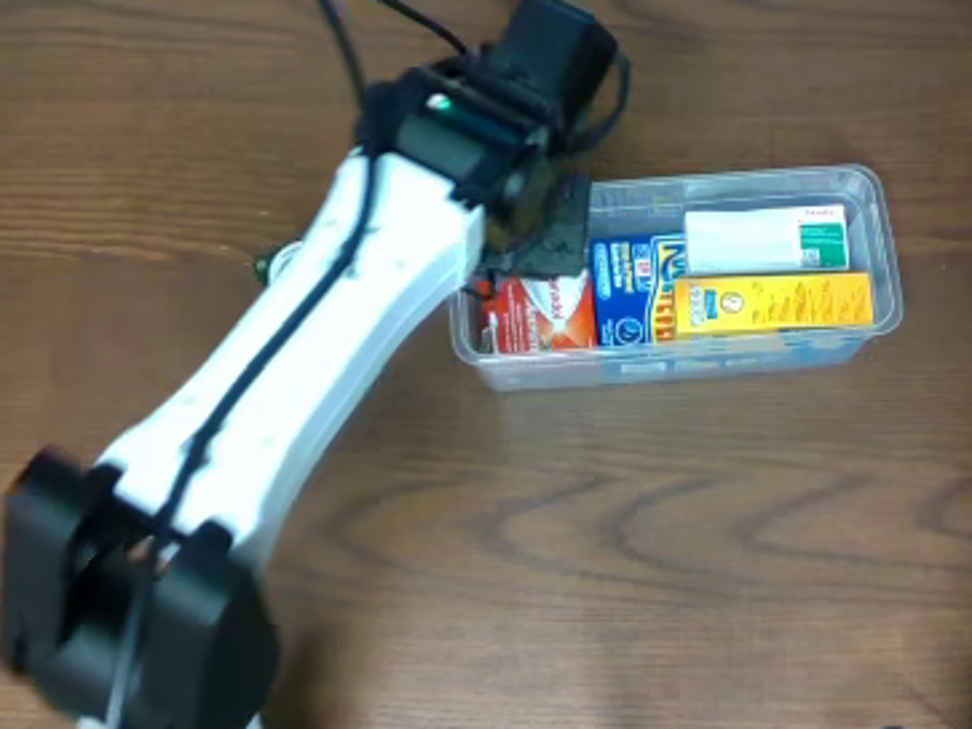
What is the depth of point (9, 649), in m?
0.472
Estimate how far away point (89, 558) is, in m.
0.482
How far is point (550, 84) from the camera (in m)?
0.593
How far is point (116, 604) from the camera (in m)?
0.470
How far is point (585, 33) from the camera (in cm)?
60.7
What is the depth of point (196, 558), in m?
0.422
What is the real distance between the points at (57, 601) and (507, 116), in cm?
27.1
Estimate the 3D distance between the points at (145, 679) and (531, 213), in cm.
26.6
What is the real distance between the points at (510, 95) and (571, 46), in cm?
3.8
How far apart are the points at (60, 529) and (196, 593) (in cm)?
5.6
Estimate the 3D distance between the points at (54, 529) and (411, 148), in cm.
21.1
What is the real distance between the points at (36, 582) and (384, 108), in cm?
24.0
